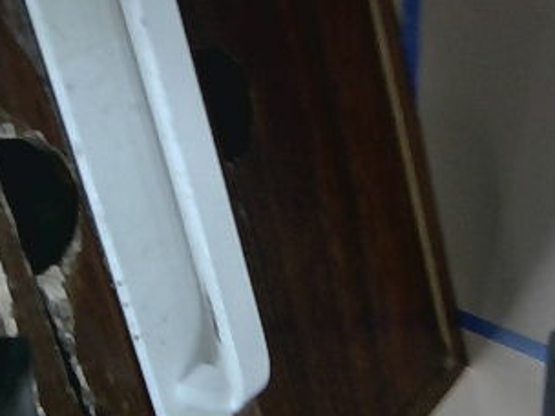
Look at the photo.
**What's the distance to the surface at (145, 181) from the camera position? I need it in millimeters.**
~248 millimeters.

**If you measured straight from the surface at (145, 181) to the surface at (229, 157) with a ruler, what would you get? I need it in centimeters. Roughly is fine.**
~4 centimeters.

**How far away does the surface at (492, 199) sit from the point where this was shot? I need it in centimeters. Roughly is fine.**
~37 centimeters.

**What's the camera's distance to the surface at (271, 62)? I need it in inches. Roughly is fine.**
~12 inches.

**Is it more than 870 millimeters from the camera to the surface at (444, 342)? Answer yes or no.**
No.

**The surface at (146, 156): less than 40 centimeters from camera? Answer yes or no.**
Yes.

